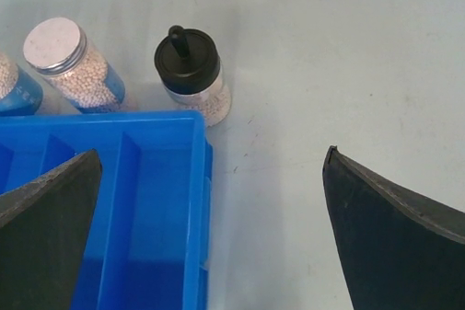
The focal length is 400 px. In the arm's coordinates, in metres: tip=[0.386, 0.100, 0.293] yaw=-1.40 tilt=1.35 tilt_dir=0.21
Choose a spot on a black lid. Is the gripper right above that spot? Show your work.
Black lid: at (187, 63)
Going straight down, the gripper lands at: (262, 254)
Offset right in the image ≈ -0.053 m
Offset up in the image ≈ 0.158 m
Image right, in the arm's axes = (cos(yaw), sin(yaw)) = (cos(-1.40), sin(-1.40)) = (0.170, -0.985)
Image up, in the arm's axes = (-sin(yaw), cos(yaw)) = (0.985, 0.170)
Move = offset right × image right + offset up × image up = -0.053 × (0.170, -0.985) + 0.158 × (0.985, 0.170) = (0.147, 0.079) m
Goal = tip + move = (0.386, 0.100) + (0.147, 0.079) = (0.533, 0.179) m
Distance to move = √(0.147² + 0.079²) = 0.167 m
Lined up (within 0.02 m)? 0.167 ≥ 0.02, so no
